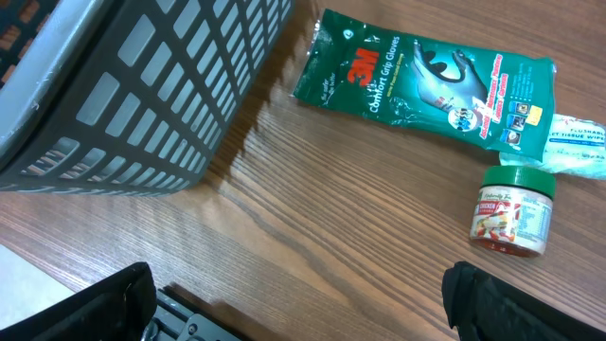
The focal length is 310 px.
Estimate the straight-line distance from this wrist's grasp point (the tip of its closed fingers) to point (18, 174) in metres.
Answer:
0.138

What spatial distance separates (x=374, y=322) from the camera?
1.132ft

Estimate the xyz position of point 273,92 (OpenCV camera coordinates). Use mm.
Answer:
(-40, -105, 408)

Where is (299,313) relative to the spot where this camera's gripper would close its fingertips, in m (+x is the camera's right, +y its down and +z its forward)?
(-0.004, 0.128, 0.255)

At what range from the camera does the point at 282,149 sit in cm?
39.1

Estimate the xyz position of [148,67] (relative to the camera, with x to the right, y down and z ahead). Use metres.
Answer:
(-0.090, -0.060, 0.177)

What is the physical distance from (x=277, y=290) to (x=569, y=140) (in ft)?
1.215

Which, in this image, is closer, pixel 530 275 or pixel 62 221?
pixel 530 275

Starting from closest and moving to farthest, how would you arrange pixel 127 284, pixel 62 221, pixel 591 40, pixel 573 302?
pixel 127 284
pixel 573 302
pixel 62 221
pixel 591 40

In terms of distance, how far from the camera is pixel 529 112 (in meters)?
0.344

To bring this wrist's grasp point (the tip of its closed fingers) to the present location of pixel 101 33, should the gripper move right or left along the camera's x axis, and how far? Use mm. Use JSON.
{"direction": "left", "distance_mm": 83}

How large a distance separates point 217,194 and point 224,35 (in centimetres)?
19.8

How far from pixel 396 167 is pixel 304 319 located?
0.211 metres

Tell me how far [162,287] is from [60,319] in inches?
13.35

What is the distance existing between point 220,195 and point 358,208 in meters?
0.170

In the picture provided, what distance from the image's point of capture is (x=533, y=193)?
30.5 cm

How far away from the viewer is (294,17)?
17.06 inches

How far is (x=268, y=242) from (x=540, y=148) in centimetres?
32.5

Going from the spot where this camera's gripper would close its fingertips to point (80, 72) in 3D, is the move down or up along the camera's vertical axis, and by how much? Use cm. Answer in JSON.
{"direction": "up", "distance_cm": 7.6}

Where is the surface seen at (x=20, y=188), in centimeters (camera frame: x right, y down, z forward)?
(-13.7, 0.9, 14.7)

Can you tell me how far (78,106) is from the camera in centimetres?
14.3

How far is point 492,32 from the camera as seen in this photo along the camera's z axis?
1.376 ft

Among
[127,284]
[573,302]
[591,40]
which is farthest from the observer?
[591,40]

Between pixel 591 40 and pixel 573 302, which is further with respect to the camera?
pixel 591 40

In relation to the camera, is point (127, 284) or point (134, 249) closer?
point (127, 284)

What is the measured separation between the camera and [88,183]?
0.630 feet

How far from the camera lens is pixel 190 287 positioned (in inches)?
14.17
